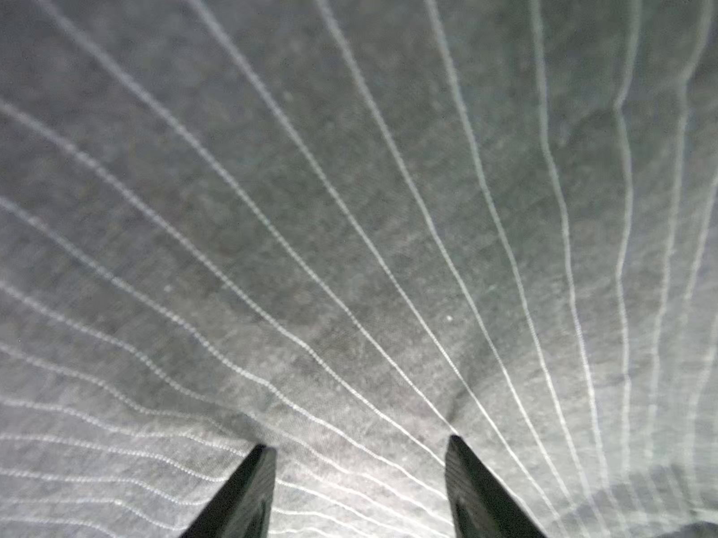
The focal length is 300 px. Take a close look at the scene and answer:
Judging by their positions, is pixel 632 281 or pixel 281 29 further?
pixel 632 281

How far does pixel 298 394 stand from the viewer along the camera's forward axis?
0.08 meters

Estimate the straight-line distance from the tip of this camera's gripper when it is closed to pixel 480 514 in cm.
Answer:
3.9

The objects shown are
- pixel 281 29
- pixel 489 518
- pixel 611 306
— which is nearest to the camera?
pixel 281 29

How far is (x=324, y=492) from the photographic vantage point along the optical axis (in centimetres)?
11.4

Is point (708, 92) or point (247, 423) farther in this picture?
point (247, 423)

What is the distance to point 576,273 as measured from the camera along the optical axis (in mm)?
75

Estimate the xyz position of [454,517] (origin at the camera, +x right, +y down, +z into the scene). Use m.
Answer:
(0.027, 0.067, 0.084)

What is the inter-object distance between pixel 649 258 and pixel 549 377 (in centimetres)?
4.5

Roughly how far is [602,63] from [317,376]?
0.271 feet

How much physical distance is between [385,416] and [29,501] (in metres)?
0.10

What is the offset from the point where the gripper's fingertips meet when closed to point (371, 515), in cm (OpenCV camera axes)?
(0.6, 5.1, 4.1)

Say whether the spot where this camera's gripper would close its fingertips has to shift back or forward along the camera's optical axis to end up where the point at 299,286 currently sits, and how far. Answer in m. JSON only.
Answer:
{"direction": "back", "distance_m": 0.029}

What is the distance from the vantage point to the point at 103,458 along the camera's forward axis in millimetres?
80

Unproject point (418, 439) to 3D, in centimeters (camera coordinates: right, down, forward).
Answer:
(2.1, 5.7, 10.7)

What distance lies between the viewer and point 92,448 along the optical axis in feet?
0.25

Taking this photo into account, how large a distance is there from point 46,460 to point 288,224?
89mm

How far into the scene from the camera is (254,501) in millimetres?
72

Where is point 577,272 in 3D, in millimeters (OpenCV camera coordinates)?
(54, 1, 75)

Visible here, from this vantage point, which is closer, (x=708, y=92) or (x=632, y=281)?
(x=708, y=92)

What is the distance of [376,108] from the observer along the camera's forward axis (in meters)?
0.05

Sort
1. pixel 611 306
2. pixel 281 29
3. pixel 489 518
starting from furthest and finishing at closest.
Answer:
pixel 611 306 > pixel 489 518 > pixel 281 29

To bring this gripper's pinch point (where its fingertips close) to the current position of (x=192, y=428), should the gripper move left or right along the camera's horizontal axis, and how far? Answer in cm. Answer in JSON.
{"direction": "left", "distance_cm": 4.5}

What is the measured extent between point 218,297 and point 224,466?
6.2cm

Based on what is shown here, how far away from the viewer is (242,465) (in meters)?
0.08

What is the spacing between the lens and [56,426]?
7.2 centimetres
